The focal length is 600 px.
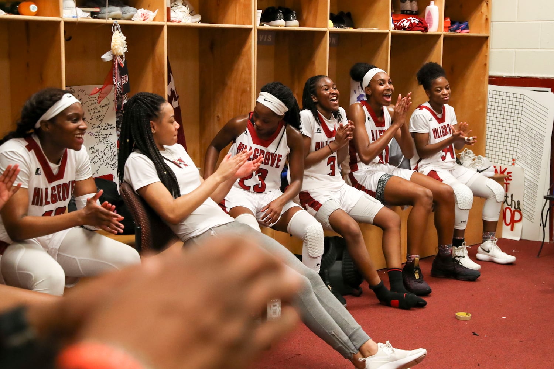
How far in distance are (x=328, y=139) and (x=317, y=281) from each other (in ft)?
3.91

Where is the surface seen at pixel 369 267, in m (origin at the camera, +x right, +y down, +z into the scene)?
(0.46, 0.42, 3.03)

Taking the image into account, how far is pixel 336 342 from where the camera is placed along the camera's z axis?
2.22 m

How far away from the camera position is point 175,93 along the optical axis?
3.55 meters

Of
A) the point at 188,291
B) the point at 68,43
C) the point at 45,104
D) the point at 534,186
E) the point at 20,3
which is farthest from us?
the point at 534,186

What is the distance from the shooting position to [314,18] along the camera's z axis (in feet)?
12.7

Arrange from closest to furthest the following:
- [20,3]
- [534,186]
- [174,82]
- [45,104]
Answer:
[45,104] < [20,3] < [174,82] < [534,186]

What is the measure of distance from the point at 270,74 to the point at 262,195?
1444 mm

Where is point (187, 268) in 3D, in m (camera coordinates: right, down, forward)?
(-0.07, 0.06, 0.45)

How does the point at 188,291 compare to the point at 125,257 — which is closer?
the point at 188,291

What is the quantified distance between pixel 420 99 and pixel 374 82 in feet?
3.99

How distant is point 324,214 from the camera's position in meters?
3.14

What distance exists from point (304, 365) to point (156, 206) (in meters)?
0.85

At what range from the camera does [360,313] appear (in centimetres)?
296

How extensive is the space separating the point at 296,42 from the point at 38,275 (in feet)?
8.47

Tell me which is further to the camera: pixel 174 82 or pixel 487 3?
pixel 487 3

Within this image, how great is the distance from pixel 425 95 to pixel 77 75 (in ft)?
8.75

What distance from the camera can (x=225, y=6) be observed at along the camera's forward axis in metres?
3.52

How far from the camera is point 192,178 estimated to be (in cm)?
251

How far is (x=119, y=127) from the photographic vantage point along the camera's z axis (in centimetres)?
338

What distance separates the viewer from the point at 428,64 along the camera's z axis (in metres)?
4.07

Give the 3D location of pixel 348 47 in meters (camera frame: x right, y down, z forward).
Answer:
(0.53, -1.02, 4.46)
